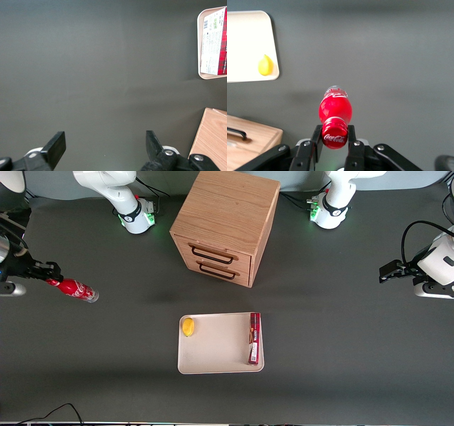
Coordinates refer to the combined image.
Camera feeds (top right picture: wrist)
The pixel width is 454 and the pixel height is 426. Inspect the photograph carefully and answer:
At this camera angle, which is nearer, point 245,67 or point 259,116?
point 245,67

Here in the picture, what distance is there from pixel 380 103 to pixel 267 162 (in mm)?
582

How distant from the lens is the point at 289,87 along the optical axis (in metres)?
0.597

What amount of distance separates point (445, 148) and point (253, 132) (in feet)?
3.021

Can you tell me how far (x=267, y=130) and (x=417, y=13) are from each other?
80.3 cm

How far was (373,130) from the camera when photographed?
25.90 inches

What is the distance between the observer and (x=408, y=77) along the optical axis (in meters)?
0.603

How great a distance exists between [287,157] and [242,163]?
48.8 cm

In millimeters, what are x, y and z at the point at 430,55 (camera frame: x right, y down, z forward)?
(382, -130, 583)

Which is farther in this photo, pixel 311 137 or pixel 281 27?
pixel 281 27

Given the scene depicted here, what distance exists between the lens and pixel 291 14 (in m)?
0.531

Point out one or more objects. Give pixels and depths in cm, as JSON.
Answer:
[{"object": "bottle", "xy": [335, 108], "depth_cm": 16.6}]

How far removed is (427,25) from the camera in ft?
1.821

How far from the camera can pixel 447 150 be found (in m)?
0.696

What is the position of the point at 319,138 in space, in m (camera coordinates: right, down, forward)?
(-0.021, 0.050, 0.129)

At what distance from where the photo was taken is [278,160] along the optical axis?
3.80 inches

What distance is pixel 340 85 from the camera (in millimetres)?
601

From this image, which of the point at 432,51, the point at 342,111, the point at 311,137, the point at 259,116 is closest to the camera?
the point at 311,137
